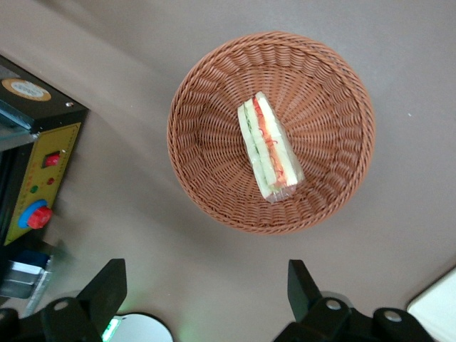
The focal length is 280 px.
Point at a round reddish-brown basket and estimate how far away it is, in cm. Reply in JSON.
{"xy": [207, 185], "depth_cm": 46.1}
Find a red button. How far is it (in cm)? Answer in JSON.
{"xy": [35, 214], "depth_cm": 47.3}
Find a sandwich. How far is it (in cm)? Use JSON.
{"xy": [267, 149], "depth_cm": 35.6}
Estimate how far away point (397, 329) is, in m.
0.09
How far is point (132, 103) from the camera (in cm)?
46.2
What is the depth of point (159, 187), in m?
0.51
